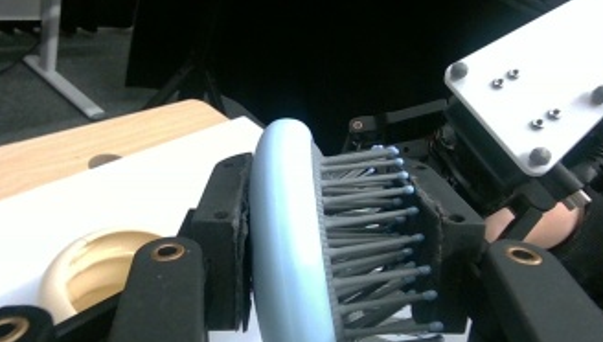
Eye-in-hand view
Input: From the camera, how far is the point at 162,188, in millimeters?
Output: Approximately 458 mm.
Input: How far does the point at 94,254 lie from the point of view of this shot, in millimeters?
Output: 263 mm from the camera.
Input: Tell me the distance from the viewpoint to the point at 21,195. Use millimeters.
Output: Somewhere near 371 mm.
Input: Compared with the point at 493,133, is the point at 136,285 closer to the camera? Write 1 for yes and 0 for no.
Output: 1
Input: Depth to the point at 455,239, please. Use millimeters.
Output: 77 mm.
Input: What's the depth to the point at 322,105, in millimeters?
Output: That's 1494 mm.
Input: Measure how far the point at 94,254 and the point at 162,188 are from each other. Use millimeters.
Output: Around 199 mm.
